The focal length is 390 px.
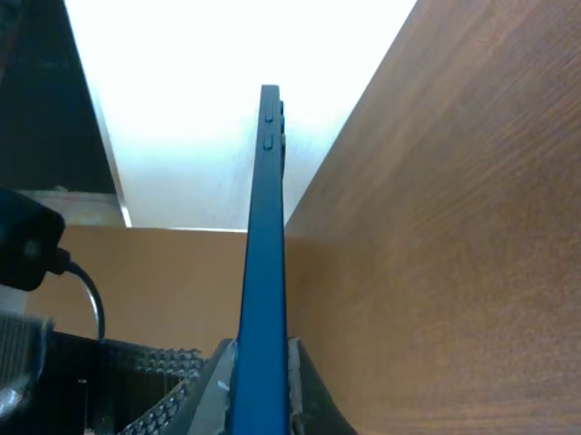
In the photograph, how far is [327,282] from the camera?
647mm

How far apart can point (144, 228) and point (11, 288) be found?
2.509ft

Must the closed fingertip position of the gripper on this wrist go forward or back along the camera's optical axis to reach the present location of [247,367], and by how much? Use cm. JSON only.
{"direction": "back", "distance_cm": 2.5}

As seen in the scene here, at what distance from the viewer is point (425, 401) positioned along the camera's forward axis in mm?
368

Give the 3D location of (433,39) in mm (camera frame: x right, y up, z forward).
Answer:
(143, 180, 410)

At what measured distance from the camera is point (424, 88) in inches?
16.49

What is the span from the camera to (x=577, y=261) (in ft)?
0.803

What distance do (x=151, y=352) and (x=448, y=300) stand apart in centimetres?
26.1

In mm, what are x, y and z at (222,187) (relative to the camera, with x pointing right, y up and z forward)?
(-135, 58, 761)

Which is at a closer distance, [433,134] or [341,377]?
[433,134]

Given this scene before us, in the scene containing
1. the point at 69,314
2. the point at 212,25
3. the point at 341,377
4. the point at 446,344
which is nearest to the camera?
the point at 446,344

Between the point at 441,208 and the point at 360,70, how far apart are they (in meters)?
0.235

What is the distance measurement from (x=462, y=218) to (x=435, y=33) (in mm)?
196

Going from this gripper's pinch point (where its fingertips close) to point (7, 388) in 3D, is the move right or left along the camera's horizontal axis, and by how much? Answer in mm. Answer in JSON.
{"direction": "left", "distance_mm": 60}

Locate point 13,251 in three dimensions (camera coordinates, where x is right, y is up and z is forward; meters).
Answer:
(-0.130, -0.016, 0.172)

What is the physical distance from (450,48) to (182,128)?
0.389 m

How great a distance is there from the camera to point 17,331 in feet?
0.311

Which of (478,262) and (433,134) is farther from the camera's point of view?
(433,134)

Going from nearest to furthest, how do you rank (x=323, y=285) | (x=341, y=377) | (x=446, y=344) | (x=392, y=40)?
(x=446, y=344), (x=392, y=40), (x=341, y=377), (x=323, y=285)

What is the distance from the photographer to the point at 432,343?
0.367 m

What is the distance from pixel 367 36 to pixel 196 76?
22.0 centimetres

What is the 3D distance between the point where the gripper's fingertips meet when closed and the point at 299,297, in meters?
0.710

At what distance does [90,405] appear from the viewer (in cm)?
19.2

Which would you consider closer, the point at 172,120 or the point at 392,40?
the point at 392,40

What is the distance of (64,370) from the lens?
18.2 cm

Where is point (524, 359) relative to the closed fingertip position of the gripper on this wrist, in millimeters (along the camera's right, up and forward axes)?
(163, -59, 179)

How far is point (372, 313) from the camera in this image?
486 mm
